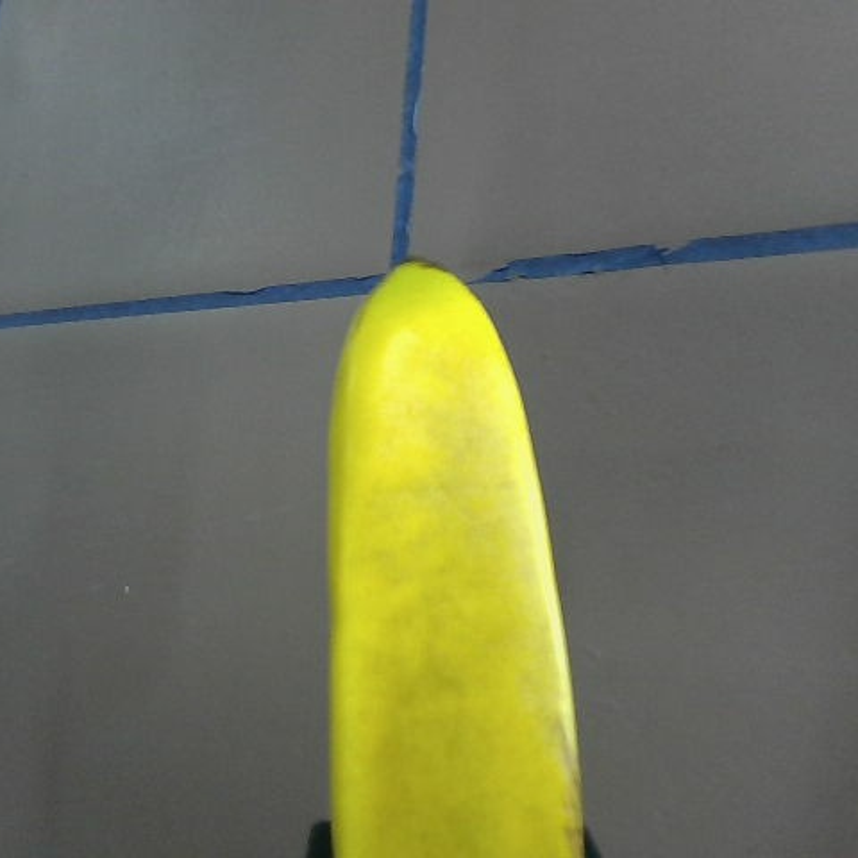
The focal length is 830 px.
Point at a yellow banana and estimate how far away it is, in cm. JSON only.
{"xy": [453, 710], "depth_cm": 11.2}
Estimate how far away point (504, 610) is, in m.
0.118
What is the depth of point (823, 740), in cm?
28.8
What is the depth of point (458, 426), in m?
0.129
